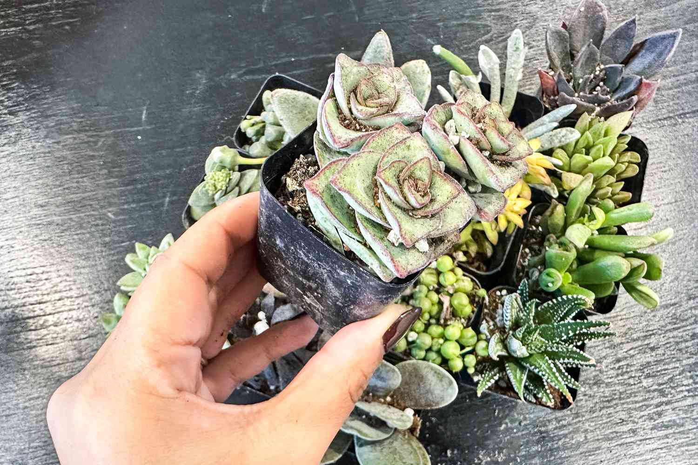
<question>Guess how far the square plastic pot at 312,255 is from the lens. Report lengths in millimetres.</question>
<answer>183 mm.</answer>
